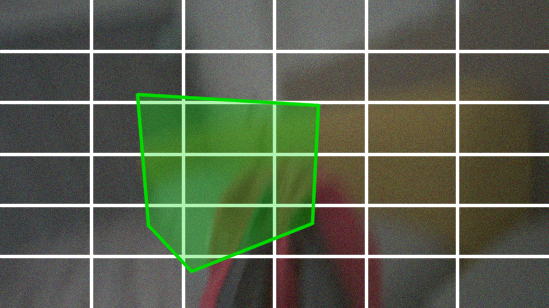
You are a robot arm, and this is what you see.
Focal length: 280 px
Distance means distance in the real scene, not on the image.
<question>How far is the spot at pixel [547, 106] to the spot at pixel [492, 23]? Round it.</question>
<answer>0.27 m</answer>
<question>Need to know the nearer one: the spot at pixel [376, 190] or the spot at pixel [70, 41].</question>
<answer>the spot at pixel [376, 190]</answer>
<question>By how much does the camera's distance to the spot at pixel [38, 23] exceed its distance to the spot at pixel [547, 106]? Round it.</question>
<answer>2.10 m</answer>
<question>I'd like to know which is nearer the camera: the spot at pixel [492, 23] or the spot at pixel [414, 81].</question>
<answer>the spot at pixel [492, 23]</answer>
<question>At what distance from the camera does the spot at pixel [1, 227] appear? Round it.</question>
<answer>2.73 m</answer>
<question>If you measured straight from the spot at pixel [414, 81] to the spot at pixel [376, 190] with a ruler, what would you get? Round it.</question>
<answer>0.44 m</answer>
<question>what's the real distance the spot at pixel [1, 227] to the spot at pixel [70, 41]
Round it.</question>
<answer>2.03 m</answer>
